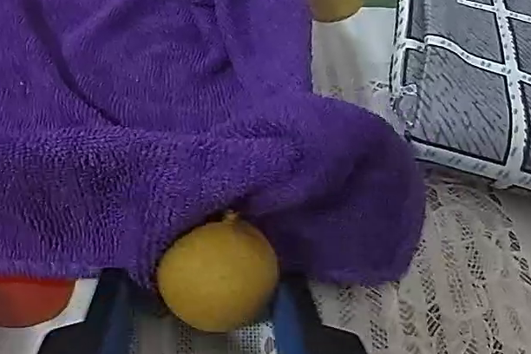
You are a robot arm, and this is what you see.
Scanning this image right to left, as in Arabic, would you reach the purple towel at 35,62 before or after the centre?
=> After
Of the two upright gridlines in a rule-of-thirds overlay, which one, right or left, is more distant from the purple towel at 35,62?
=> Right
